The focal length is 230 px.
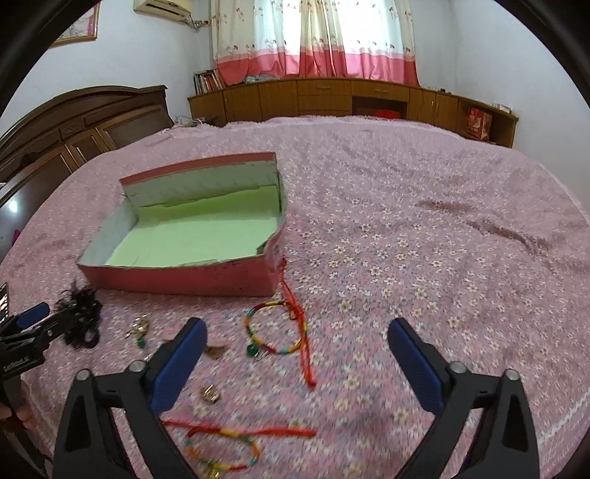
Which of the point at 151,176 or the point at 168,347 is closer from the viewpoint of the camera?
the point at 168,347

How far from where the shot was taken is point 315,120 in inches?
40.34

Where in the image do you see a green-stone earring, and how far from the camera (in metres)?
(140, 334), 0.179 metres

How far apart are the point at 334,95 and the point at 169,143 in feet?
5.691

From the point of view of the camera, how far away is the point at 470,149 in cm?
38.4

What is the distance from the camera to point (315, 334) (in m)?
0.175

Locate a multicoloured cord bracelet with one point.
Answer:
(275, 332)

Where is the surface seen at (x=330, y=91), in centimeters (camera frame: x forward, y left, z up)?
(176.1, -33.7, 159.5)

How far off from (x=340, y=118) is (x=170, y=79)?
178.2cm

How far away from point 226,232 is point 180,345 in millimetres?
220

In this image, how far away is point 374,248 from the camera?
23.2cm

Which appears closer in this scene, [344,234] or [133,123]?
[344,234]

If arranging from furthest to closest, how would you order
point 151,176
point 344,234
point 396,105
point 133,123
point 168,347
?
1. point 396,105
2. point 133,123
3. point 151,176
4. point 344,234
5. point 168,347

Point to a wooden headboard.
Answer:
[74, 122]

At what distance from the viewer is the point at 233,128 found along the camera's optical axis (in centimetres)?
103.0

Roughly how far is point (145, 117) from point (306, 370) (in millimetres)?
1854

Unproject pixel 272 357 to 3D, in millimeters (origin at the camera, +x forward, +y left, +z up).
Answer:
(162, 18, -79)

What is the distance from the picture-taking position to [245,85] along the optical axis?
1746 mm

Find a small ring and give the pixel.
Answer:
(210, 394)

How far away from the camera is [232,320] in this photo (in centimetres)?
19.1

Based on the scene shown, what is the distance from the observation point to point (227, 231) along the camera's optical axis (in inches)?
11.25
